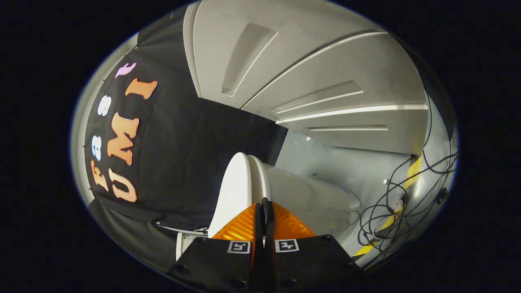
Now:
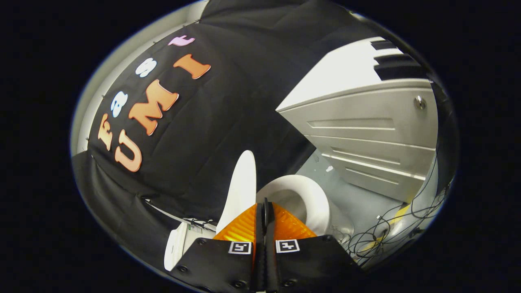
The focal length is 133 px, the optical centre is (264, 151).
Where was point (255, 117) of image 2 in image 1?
[214, 112]
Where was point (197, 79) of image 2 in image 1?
[149, 98]
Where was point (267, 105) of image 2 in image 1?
hidden
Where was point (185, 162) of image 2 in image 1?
[170, 177]
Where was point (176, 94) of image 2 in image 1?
[136, 119]
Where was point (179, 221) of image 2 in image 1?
[190, 233]
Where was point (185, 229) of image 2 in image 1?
[182, 240]
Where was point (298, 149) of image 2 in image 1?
[273, 129]
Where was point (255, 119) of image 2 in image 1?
[214, 113]
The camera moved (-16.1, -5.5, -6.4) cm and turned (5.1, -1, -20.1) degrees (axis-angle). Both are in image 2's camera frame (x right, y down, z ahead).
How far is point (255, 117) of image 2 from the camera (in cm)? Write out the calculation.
Match in image 1: (214, 112)
Lens distortion: too large to triangulate
Estimated depth ≈ 98.4 cm
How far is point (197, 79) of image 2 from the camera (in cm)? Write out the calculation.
Match in image 1: (149, 98)
Lens distortion: too large to triangulate
Estimated depth ≈ 76.6 cm
